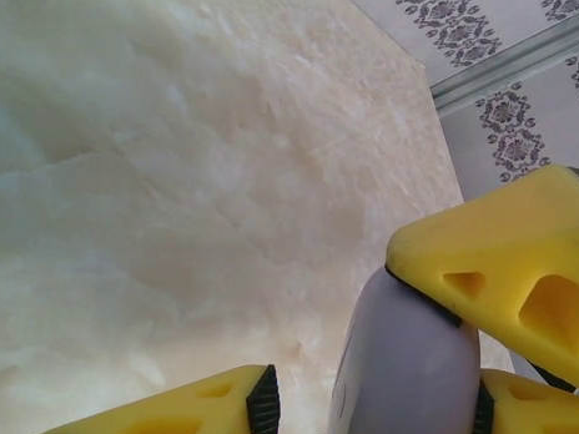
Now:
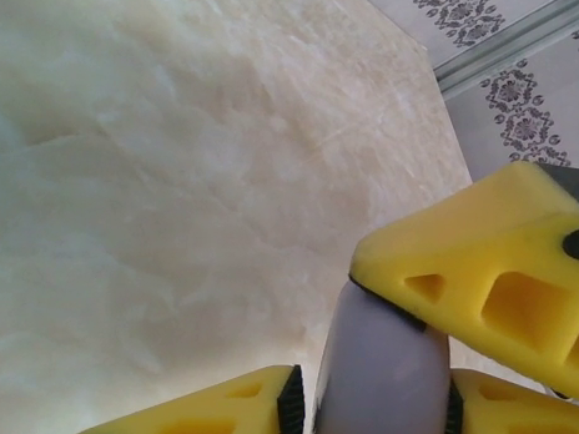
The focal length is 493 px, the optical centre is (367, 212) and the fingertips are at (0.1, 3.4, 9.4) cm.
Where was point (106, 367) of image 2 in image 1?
[115, 381]
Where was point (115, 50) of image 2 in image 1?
[132, 70]
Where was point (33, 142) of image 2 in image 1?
[53, 161]
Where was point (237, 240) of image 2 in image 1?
[240, 257]
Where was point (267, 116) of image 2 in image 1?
[271, 135]
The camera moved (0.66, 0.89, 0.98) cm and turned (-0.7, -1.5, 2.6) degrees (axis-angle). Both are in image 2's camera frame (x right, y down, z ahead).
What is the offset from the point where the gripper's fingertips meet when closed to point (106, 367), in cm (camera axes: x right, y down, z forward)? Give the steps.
In image 1: (115, 381)
Lens distortion: small
With the camera's turn undone = (115, 381) rotated by (0.7, 1.5, -2.6) degrees = (140, 383)
Parallax in x = 140 - 106 = 34 px
Pixels from centre = 140 - 367 = -227 px
Depth = (focal length × move right - pixels from centre × move ahead) / parallax = (493 × 0.66 - (-227) × 0.98) / 34 = (325.38 - (-222.46)) / 34 = 547.84 / 34 = 16.1 cm
Right of the camera = (x - centre x) × depth / focal length = (106 - 367) × 16.1 / 493 = -8.5 cm
Down from the camera = (y - centre y) × depth / focal length = (367 - 212) × 16.1 / 493 = 5.1 cm
Offset = (right, down, depth) - fingertips = (-8.5, 5.1, 16.1) - (0.1, 3.4, 9.4) = (-8.6, 1.7, 6.7) cm
Between the fingers? no
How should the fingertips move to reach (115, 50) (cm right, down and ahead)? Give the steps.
In image 1: (132, 70)
Lens distortion: small
With the camera's turn undone = (132, 70) rotated by (0.7, 1.5, -2.6) degrees = (141, 76)
Parallax in x = 141 - 115 = 26 px
Pixels from centre = 141 - 367 = -226 px
Depth = (focal length × move right - pixels from centre × move ahead) / parallax = (493 × 0.66 - (-226) × 0.98) / 26 = (325.38 - (-221.48)) / 26 = 546.86 / 26 = 21.0 cm
Right of the camera ≈ -10.9 cm
Down from the camera ≈ -7.0 cm
Offset = (right, down, depth) - fingertips = (-10.9, -7.0, 21.0) - (0.1, 3.4, 9.4) = (-11.0, -10.4, 11.6) cm
Between the fingers? no
